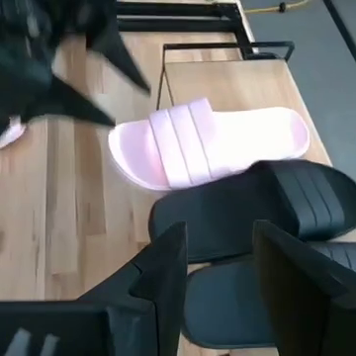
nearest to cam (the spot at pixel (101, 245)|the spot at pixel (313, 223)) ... spot at pixel (313, 223)
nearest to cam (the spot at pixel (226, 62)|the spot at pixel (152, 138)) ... spot at pixel (152, 138)
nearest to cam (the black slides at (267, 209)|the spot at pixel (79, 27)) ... spot at pixel (79, 27)
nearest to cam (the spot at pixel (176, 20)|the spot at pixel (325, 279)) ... spot at pixel (325, 279)
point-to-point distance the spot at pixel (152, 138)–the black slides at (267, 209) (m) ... 0.15
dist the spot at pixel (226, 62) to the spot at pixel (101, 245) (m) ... 0.34
